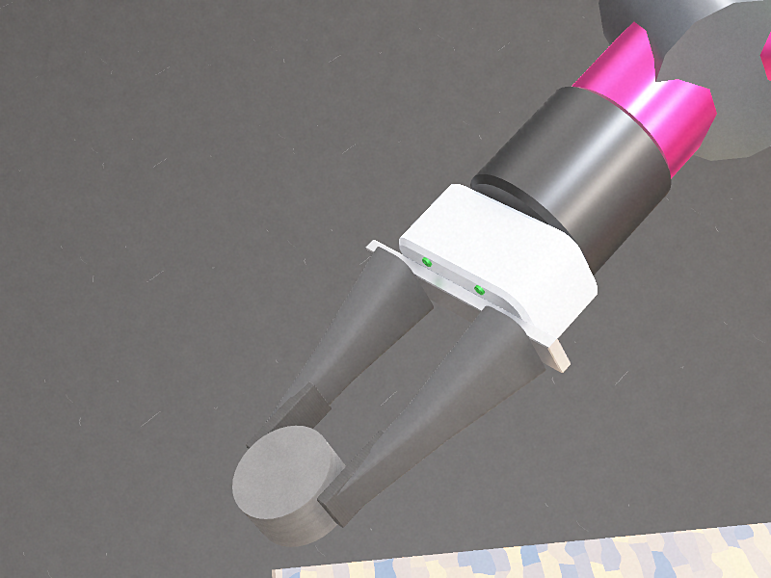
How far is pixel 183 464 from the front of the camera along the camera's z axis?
83.15 inches

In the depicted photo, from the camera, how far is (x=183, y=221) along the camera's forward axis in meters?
2.605

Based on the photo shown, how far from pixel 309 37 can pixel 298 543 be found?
2.628 meters

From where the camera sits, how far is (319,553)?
197.0 cm

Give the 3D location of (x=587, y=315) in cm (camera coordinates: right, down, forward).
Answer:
(32.6, 4.3, 236.4)

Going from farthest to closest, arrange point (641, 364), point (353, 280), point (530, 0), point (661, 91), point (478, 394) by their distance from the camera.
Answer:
point (530, 0), point (353, 280), point (641, 364), point (661, 91), point (478, 394)

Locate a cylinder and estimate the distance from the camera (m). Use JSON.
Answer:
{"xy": [287, 485], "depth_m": 0.598}

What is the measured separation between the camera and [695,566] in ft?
2.555

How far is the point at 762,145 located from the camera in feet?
2.197

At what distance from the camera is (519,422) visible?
7.108 feet

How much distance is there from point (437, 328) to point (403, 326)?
1.695 metres

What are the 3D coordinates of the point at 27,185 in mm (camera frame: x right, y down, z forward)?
(-663, -192, 2709)

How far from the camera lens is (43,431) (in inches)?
85.67

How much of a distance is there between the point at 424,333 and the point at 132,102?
3.100 ft

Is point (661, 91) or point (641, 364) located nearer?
point (661, 91)

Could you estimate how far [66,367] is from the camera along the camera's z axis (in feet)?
7.517

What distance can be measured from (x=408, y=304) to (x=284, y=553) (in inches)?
54.05

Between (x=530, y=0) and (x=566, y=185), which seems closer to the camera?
(x=566, y=185)
